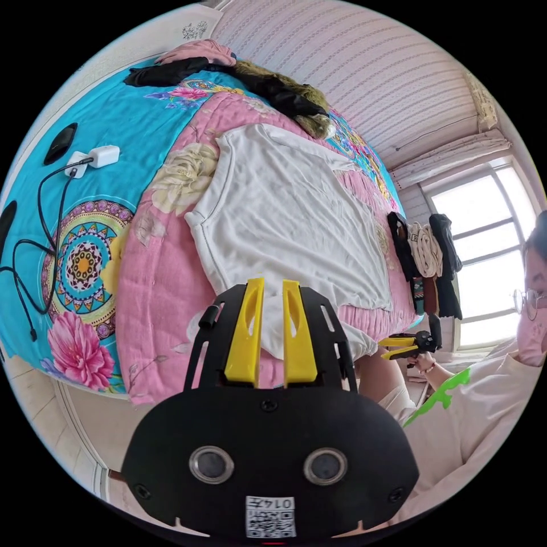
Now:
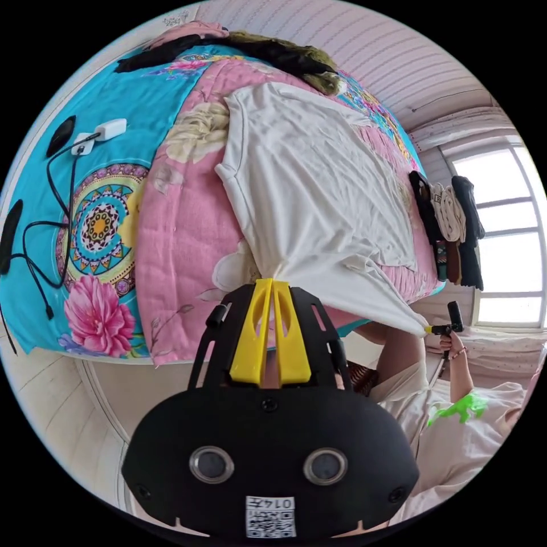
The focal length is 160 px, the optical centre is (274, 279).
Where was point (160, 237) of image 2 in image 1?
[140, 290]
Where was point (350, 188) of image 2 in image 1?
[326, 240]
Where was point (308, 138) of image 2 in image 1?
[291, 187]
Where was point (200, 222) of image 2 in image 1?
[177, 278]
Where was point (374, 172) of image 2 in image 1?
[352, 219]
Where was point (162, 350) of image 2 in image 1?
[138, 392]
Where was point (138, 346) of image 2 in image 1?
[116, 385]
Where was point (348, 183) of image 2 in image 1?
[325, 234]
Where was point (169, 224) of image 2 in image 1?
[148, 278]
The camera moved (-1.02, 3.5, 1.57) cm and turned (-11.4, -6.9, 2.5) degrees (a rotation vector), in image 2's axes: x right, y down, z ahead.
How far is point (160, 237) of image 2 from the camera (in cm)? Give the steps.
Same point in image 1: (140, 290)
Lens distortion: too large to triangulate
Depth ≈ 15.1 cm
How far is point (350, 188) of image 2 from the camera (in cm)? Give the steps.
Same point in image 1: (326, 240)
Lens distortion: too large to triangulate
Depth ≈ 29.7 cm
